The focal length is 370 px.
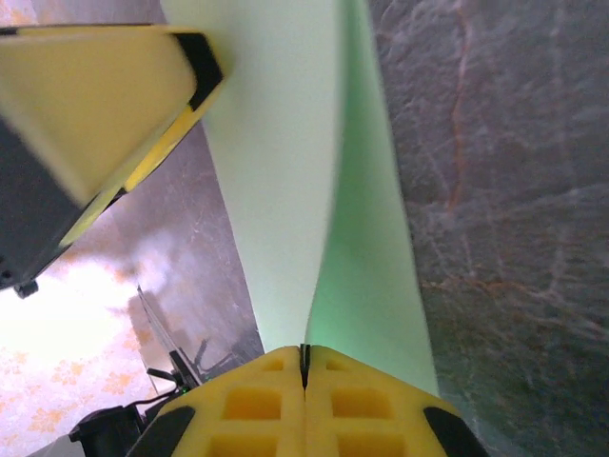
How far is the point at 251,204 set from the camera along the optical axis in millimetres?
138

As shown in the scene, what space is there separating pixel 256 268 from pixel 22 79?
0.104 m

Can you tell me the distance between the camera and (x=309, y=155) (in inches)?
3.85

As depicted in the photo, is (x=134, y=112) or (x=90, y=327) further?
(x=90, y=327)

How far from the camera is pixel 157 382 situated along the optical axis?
0.625m

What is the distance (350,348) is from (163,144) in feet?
0.297

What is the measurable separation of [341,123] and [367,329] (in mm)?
57

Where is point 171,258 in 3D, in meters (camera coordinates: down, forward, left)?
(0.028, 0.309, 0.114)

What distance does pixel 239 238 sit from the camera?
0.162 m

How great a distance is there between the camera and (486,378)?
7.5cm

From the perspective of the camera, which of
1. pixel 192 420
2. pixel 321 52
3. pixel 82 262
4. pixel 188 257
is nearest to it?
pixel 192 420

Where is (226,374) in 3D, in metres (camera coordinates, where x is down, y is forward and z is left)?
(0.031, 0.076, 0.017)

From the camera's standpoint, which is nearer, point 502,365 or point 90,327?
point 502,365

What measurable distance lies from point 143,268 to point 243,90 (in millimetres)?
459

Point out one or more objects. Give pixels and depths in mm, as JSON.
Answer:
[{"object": "paper", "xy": [285, 171], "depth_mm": 110}]

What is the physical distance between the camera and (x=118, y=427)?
0.425 metres

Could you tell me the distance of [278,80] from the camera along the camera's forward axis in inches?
3.84

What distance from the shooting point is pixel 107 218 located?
651 millimetres
